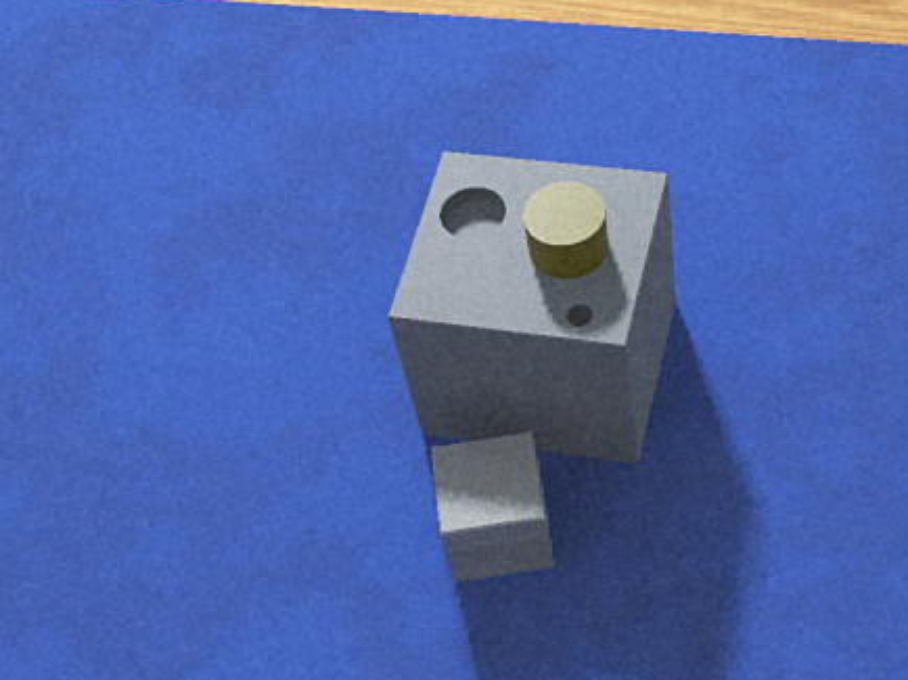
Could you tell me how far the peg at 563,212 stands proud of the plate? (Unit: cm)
1.7 cm
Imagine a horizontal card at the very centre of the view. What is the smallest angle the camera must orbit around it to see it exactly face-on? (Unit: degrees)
37 deg
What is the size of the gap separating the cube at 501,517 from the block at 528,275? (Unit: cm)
1.2 cm
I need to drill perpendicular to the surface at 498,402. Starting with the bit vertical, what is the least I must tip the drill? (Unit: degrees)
90 deg
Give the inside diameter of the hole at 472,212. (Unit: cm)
2.1 cm
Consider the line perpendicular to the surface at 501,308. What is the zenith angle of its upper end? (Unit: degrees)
0 deg
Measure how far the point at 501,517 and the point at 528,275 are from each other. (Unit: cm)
7.6 cm
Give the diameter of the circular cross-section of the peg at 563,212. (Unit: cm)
2.5 cm
